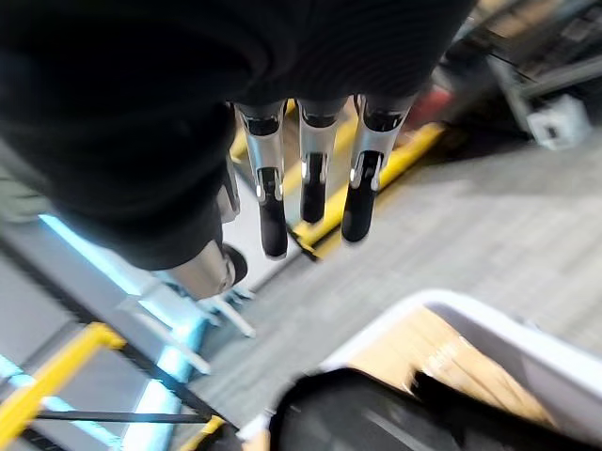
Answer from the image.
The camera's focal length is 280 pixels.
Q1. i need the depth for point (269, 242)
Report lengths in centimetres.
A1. Point (269, 242) sits 17.0 centimetres from the camera.

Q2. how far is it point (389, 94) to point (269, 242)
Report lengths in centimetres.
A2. In the real scene, point (389, 94) and point (269, 242) are separated by 10.9 centimetres, point to point.

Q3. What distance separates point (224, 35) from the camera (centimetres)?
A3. Looking through the camera, point (224, 35) is about 4.8 centimetres away.

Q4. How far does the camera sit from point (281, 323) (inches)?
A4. Along the camera's viewing axis, point (281, 323) is 61.6 inches out.

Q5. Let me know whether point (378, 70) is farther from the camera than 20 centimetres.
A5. no

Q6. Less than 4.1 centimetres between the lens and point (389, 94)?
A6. no

